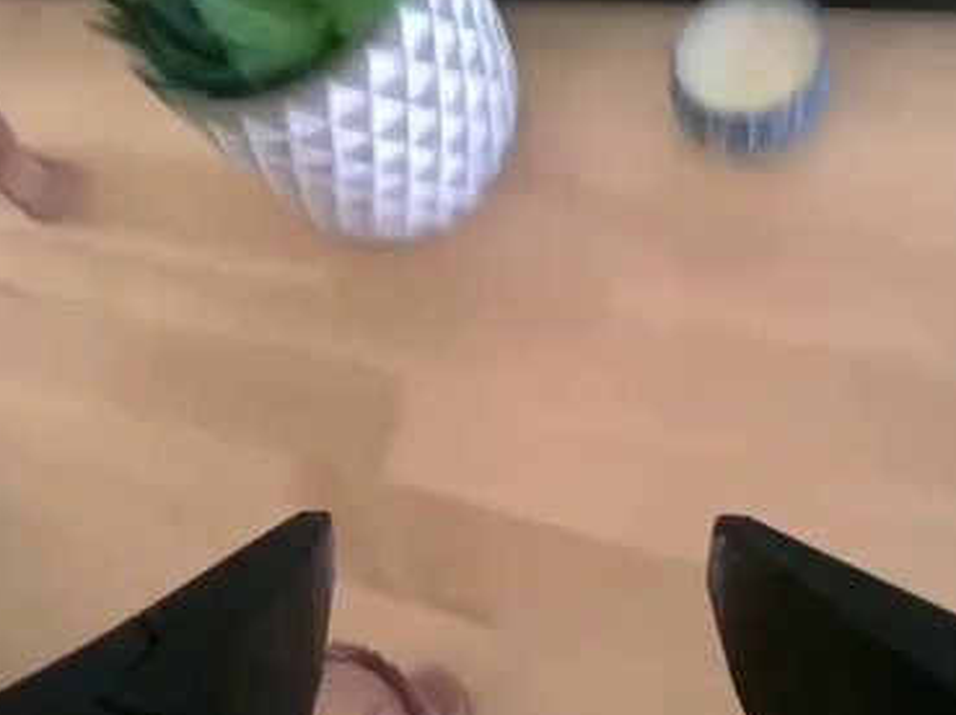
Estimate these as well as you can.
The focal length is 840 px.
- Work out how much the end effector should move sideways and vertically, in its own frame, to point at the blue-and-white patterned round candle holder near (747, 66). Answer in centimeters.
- Right: 10.7 cm and up: 6.6 cm.
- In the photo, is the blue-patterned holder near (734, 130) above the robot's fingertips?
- Yes.
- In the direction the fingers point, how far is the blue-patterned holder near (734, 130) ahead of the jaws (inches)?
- 10.2 in.
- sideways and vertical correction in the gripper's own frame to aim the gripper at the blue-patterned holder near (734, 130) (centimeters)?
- Right: 10.3 cm and up: 4.2 cm.
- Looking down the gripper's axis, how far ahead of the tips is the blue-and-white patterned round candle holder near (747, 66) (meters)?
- 0.264 m.
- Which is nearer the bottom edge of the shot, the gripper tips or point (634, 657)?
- Point (634, 657).
